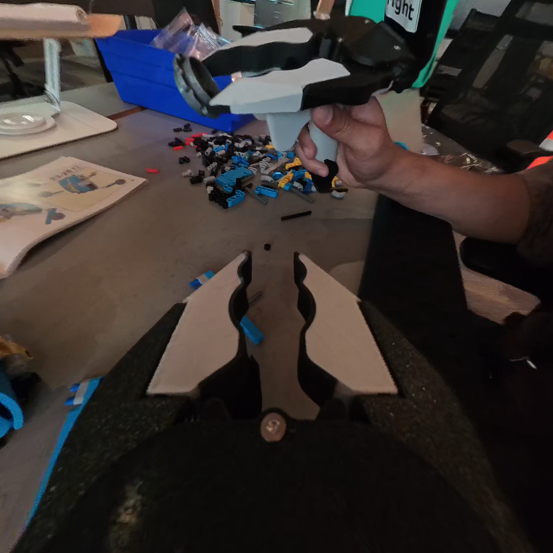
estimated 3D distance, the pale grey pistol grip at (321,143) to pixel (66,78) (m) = 3.606
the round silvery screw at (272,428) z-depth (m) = 0.052
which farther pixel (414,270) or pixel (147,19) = pixel (147,19)
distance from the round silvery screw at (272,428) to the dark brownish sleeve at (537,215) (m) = 0.362
